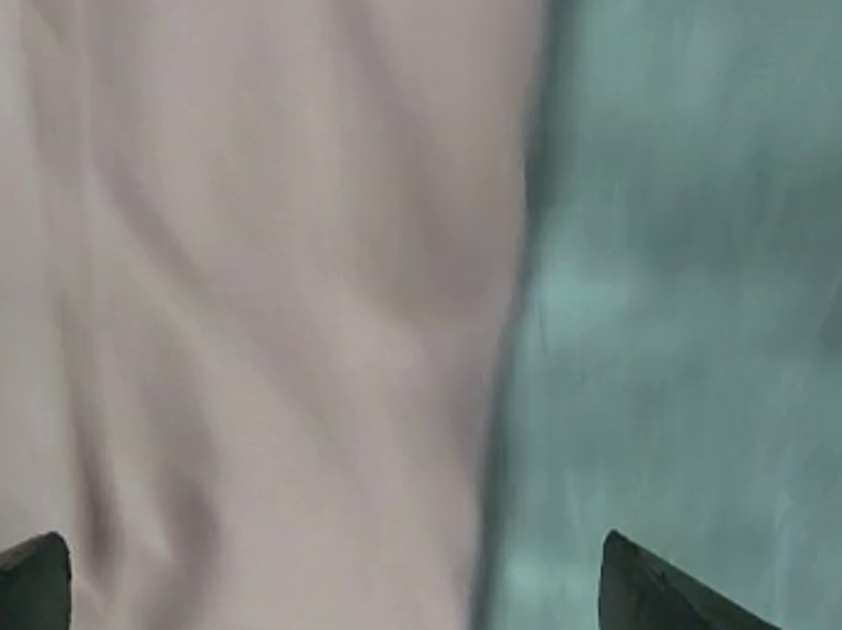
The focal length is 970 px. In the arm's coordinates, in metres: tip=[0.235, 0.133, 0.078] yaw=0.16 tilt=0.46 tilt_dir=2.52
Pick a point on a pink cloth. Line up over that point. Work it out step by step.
Pink cloth: at (89, 180)
Where the gripper would land: (453, 362)
Offset right in the picture ≈ -0.083 m
Offset up in the picture ≈ 0.032 m
Picture right, in the arm's axes = (cos(yaw), sin(yaw)) = (cos(0.16), sin(0.16)) = (0.987, 0.159)
Picture up, in the arm's axes = (-sin(yaw), cos(yaw)) = (-0.159, 0.987)
Move = offset right × picture right + offset up × picture up = -0.083 × (0.987, 0.159) + 0.032 × (-0.159, 0.987) = (-0.087, 0.018) m
Target = tip + move = (0.235, 0.133) + (-0.087, 0.018) = (0.148, 0.151) m
Distance to move = √((-0.087)² + 0.018²) = 0.089 m
Already lined up (within 0.02 m)? 0.089 ≥ 0.02, so no
